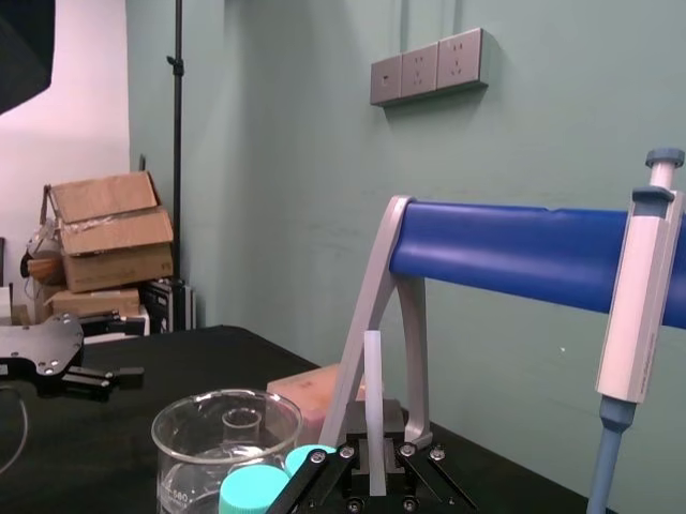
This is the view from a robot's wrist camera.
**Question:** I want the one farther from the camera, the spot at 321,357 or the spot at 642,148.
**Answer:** The spot at 321,357.

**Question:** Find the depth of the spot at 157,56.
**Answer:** About 81.6 inches.

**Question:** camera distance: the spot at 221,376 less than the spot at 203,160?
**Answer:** Yep.

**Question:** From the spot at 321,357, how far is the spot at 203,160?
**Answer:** About 38.7 inches.

